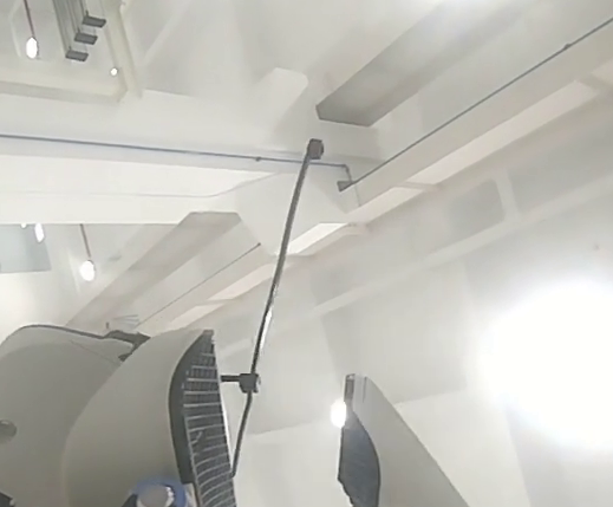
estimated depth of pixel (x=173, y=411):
0.1 meters
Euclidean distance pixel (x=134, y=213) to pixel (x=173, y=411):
5.3 meters
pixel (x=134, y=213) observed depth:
5.2 meters
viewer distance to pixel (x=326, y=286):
6.9 meters
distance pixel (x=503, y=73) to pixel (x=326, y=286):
2.9 meters
